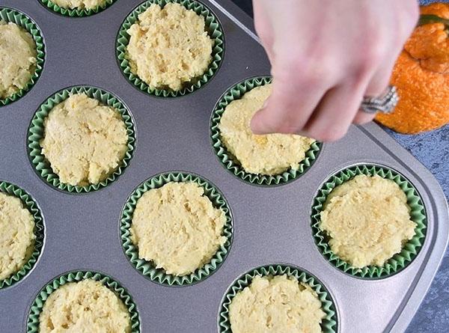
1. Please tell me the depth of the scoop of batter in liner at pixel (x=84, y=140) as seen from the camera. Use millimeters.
around 501 mm
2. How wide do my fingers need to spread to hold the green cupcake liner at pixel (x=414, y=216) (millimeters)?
around 69 mm
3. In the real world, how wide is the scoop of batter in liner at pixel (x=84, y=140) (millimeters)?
around 55 mm
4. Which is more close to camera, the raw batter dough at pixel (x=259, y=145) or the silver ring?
the silver ring
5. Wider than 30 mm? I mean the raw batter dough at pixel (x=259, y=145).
yes
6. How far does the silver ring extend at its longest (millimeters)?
around 19 mm
